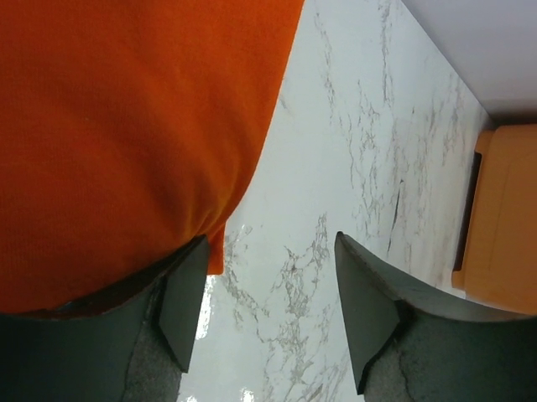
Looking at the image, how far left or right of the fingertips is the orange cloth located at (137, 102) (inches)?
Approximately 1.7 inches to the left.
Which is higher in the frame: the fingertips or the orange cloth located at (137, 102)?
The orange cloth located at (137, 102) is higher in the frame.
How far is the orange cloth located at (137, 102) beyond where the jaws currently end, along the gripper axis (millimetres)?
Roughly 16 millimetres ahead of the tips.
